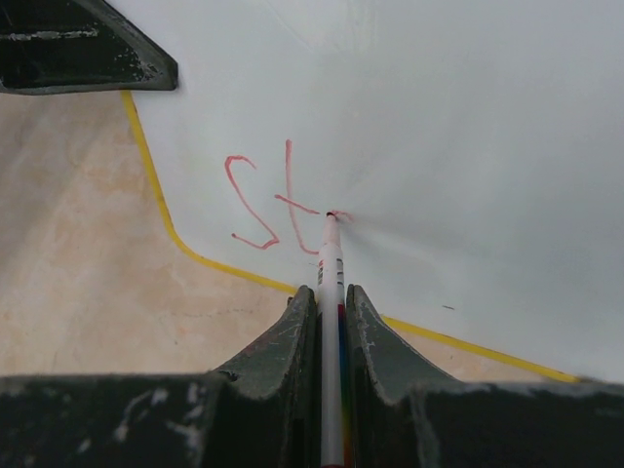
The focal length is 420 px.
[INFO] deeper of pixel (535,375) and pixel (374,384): pixel (535,375)
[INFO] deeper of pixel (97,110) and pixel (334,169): pixel (97,110)
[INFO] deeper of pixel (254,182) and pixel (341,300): pixel (254,182)
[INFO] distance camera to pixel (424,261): 7.7 inches
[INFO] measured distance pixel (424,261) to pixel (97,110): 11.7 inches
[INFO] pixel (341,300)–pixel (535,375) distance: 6.2 inches
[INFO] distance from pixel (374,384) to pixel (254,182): 6.2 inches
